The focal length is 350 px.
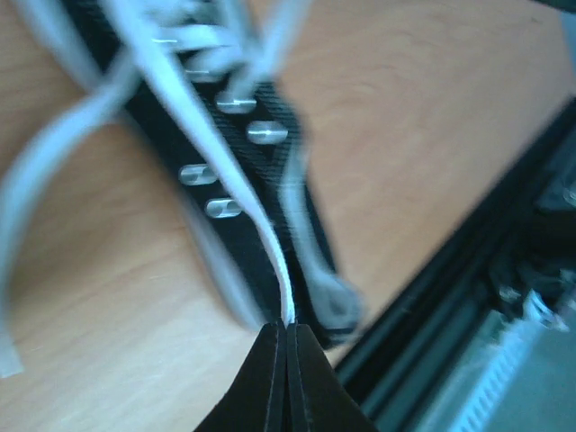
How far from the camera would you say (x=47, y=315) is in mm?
145

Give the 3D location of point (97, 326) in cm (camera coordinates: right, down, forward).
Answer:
(-8.3, 4.8, 15.5)

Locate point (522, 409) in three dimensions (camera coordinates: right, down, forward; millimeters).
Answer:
(242, 196, 355)

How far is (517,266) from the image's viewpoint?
34.0 centimetres

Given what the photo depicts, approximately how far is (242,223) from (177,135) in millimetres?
46

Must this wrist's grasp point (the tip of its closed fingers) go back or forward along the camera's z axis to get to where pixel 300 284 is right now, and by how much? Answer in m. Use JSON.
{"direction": "forward", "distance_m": 0.065}

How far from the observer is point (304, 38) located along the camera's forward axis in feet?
0.731

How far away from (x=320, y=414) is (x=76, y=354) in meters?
0.138

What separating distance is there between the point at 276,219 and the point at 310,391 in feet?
0.338

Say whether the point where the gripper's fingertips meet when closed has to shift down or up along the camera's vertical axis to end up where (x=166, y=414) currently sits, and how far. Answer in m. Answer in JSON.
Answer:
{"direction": "down", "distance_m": 0.061}

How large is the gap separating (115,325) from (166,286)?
0.028 m

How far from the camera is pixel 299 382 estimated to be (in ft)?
0.216

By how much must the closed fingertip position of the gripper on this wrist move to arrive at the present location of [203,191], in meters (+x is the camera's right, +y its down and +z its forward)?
(-0.036, -0.046, 0.057)

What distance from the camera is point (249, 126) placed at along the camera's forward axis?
5.82 inches

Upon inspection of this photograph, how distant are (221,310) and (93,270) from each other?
2.59 inches

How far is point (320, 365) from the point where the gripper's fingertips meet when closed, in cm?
2.8

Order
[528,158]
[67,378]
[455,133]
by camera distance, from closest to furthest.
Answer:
[67,378]
[455,133]
[528,158]

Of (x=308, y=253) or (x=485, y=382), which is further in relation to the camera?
(x=485, y=382)

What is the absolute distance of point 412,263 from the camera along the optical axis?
0.271 metres

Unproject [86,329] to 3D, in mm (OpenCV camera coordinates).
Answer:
(-86, 49, 152)

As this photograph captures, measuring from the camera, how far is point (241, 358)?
0.627ft

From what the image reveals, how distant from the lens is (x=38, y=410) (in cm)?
14.2

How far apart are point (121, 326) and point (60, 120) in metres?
0.094

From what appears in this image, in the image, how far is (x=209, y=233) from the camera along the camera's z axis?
0.524ft

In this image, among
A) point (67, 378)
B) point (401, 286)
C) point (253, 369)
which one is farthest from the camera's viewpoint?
point (401, 286)

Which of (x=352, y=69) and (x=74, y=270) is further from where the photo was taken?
(x=352, y=69)
